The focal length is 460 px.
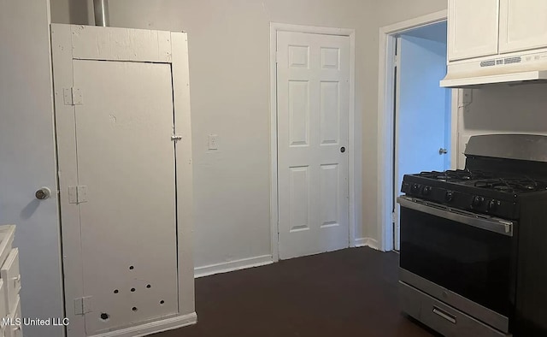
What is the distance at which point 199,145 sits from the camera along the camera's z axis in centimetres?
364

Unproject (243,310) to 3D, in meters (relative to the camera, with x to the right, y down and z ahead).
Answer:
(-0.21, 0.96, 3.09)

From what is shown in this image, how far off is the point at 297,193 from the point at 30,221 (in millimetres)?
2253

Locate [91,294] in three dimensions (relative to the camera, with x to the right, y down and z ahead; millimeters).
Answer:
(-1056, 729, 2641)

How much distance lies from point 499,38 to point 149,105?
79.2 inches

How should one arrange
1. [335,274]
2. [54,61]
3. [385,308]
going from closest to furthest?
[54,61] → [385,308] → [335,274]

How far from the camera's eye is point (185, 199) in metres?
2.85

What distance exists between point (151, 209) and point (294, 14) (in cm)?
217

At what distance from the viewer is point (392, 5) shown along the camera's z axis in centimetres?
404

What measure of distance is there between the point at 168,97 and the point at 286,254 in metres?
1.96

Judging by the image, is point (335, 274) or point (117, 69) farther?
point (335, 274)

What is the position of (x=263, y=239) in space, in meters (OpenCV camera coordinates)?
(-0.09, 0.62, 3.99)

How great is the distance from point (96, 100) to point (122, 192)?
0.54 meters

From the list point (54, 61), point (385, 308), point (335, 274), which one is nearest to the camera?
point (54, 61)

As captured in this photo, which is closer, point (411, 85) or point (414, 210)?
point (414, 210)

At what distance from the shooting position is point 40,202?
2.47 meters

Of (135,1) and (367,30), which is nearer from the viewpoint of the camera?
(135,1)

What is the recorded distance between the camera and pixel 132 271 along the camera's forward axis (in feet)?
8.98

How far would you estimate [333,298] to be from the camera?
3.28 meters

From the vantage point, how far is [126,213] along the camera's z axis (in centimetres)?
269

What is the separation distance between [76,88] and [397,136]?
283 cm

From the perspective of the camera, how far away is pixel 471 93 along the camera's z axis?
10.3 ft

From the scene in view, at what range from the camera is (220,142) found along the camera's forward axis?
372 cm
